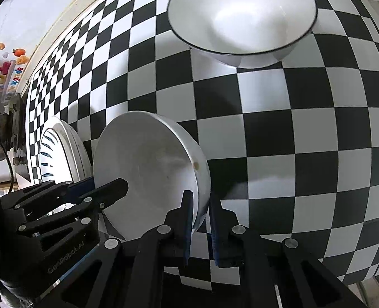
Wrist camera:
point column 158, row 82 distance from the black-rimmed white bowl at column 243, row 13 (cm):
12.4
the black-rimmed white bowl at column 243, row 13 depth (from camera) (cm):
13.1
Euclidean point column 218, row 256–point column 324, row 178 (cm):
12.4
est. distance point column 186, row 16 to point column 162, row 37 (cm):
6.3
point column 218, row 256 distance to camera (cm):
6.3
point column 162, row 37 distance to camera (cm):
17.1
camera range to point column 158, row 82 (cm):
17.8
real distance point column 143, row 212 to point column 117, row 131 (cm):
8.2
